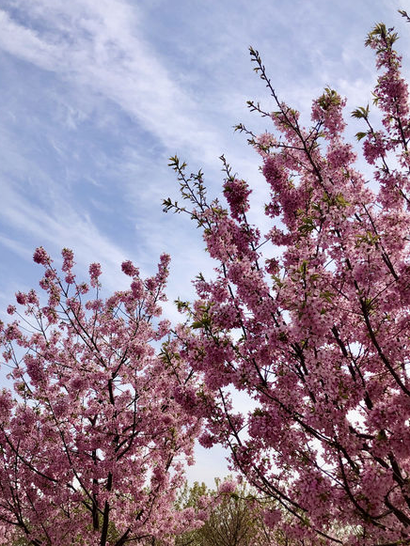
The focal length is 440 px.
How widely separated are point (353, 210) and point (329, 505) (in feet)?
10.4

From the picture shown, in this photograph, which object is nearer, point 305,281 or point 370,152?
point 305,281

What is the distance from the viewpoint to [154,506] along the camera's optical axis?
8.22m

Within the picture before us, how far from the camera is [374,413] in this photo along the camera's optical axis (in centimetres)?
454

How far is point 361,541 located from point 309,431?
1154 mm

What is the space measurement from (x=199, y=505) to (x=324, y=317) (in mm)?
12301

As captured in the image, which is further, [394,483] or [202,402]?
[202,402]

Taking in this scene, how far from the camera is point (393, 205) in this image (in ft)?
18.5

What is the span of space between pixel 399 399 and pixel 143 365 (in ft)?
18.1

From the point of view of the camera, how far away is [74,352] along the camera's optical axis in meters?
9.69

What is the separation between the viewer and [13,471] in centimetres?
774

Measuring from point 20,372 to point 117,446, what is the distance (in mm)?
2937

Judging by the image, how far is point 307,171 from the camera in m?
5.87

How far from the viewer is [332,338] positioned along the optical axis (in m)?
5.07

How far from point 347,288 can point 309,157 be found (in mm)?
1527

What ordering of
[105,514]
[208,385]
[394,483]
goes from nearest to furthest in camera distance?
[394,483]
[208,385]
[105,514]

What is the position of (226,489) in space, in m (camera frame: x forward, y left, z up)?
(12.90, -0.65, -6.60)

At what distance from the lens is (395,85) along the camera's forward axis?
18.2ft

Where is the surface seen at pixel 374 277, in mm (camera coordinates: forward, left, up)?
(4636, -1713, -67)

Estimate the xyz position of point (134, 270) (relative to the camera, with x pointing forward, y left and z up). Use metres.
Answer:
(10.31, 1.65, 0.04)

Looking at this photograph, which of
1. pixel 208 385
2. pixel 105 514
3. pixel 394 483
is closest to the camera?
pixel 394 483

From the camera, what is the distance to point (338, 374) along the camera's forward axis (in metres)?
4.47

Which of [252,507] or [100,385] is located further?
[100,385]
